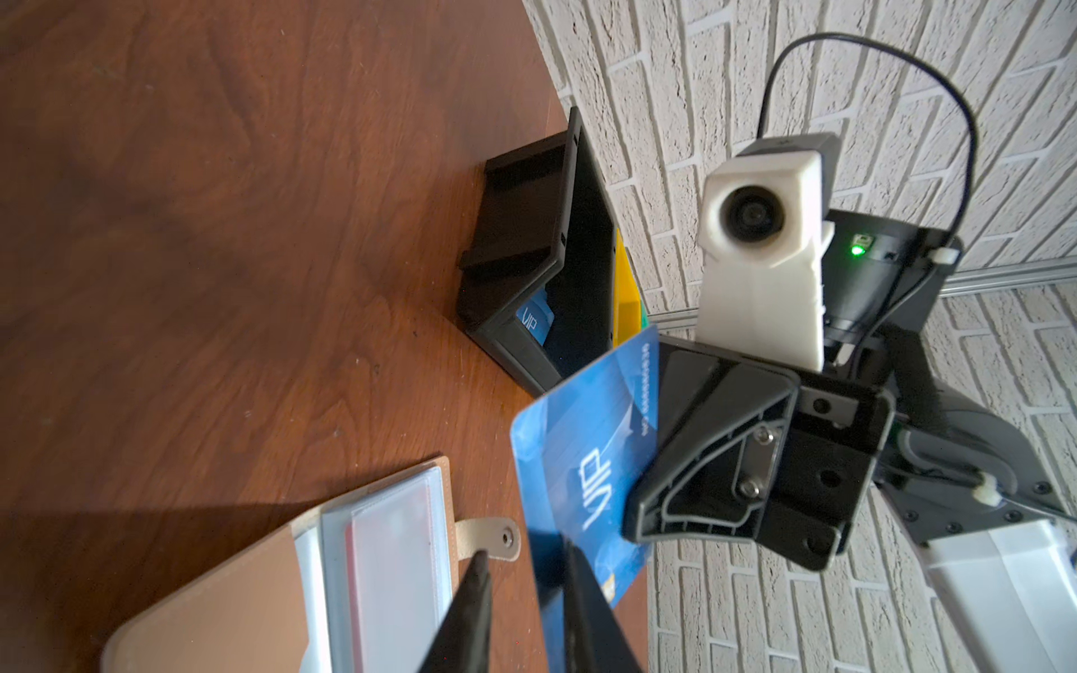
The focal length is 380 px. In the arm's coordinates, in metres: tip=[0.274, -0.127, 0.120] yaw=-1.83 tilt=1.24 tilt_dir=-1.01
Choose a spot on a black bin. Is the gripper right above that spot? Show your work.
Black bin: pixel (544, 239)
Where the gripper would land: (268, 527)
Offset right in the picture ≈ 0.093 m
Offset up in the picture ≈ 0.147 m
Picture right, in the arm's axes = (cos(yaw), sin(yaw)) = (cos(-1.83), sin(-1.83)) = (-0.256, -0.967)
Picture up, in the arm's axes = (-sin(yaw), cos(yaw)) = (0.967, -0.256)
Move = offset right · picture right + offset up · picture up = 0.093 · (-0.256, -0.967) + 0.147 · (0.967, -0.256) = (0.118, -0.128) m
Target = tip + move = (0.274, -0.127) + (0.118, -0.128) = (0.392, -0.255) m
Distance to move = √(0.118² + (-0.128)²) = 0.174 m
Lined up (within 0.02 m)? 0.174 ≥ 0.02, so no
